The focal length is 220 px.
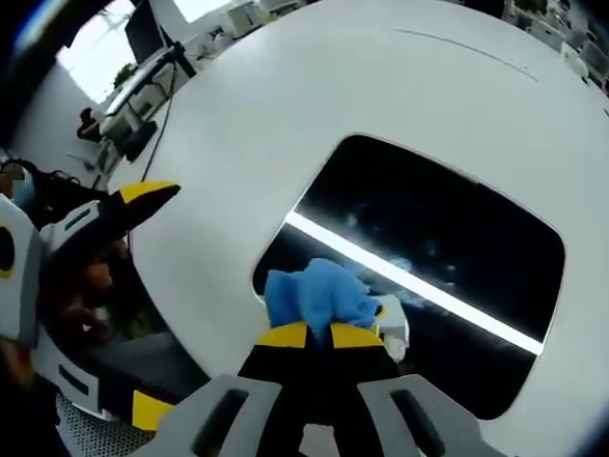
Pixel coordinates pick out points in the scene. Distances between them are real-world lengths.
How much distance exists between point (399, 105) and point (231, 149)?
0.195 m

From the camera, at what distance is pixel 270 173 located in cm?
20.1

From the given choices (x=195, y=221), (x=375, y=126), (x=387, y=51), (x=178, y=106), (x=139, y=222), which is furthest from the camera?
(x=178, y=106)

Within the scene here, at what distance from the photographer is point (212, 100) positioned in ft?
1.030

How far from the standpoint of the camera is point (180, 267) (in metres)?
0.195

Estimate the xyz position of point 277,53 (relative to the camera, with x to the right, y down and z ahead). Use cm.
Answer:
(-5.5, -34.2, 32.4)

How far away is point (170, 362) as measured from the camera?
5.57 inches

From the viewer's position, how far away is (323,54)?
27.4 centimetres

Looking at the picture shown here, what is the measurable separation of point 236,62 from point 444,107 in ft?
1.432

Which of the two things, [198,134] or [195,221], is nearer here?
[195,221]

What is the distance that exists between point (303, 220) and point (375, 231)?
55 millimetres

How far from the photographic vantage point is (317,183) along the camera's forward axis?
0.578 ft

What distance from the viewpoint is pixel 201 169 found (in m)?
0.239

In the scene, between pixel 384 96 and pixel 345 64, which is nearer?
pixel 384 96

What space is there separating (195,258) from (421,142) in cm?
23.8

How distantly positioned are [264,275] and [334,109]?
0.599 feet

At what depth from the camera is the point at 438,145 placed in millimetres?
160

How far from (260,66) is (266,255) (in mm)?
352

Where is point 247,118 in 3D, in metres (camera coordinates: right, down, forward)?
(-0.074, -0.142, 0.251)

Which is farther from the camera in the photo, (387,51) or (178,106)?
(178,106)

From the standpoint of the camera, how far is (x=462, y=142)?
154mm

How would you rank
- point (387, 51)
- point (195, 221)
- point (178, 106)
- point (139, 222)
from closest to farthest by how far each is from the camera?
point (139, 222) < point (195, 221) < point (387, 51) < point (178, 106)

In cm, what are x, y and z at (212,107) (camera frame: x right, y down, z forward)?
(-15.5, -20.1, 30.0)
